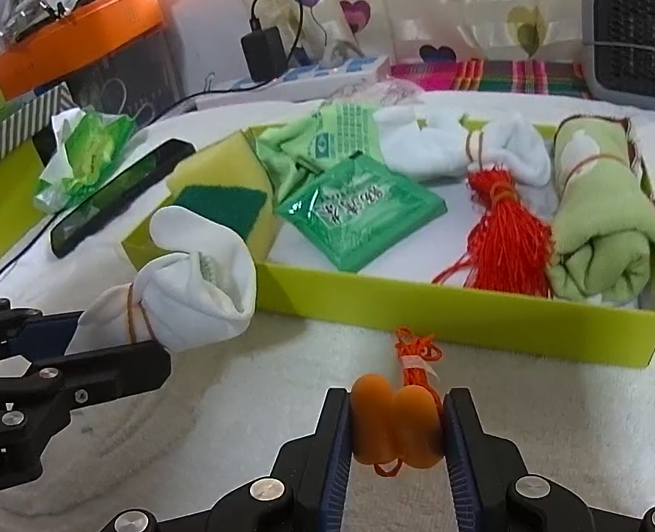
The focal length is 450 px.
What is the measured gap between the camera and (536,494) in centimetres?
6.7

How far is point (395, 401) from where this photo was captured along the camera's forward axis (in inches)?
4.17

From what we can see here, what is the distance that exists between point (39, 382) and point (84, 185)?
37.9 cm

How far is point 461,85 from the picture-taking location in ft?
1.495

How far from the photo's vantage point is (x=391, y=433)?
107 millimetres

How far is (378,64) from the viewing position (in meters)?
0.493

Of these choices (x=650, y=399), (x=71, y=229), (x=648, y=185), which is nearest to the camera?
(x=650, y=399)

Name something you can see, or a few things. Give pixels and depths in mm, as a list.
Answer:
- orange soft toy (397,428): 105 mm

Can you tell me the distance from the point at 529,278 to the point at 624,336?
0.048m

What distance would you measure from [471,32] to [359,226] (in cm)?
39.8

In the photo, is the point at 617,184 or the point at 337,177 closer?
the point at 617,184

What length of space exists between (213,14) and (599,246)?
2.156 ft

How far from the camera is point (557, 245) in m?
0.162

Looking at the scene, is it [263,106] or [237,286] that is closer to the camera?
[237,286]

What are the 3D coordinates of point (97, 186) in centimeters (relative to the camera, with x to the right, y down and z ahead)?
(-25.1, -8.7, 44.1)

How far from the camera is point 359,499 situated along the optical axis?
0.141 m

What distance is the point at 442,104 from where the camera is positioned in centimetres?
38.5

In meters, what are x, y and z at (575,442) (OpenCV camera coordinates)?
(0.086, 0.063, 0.133)
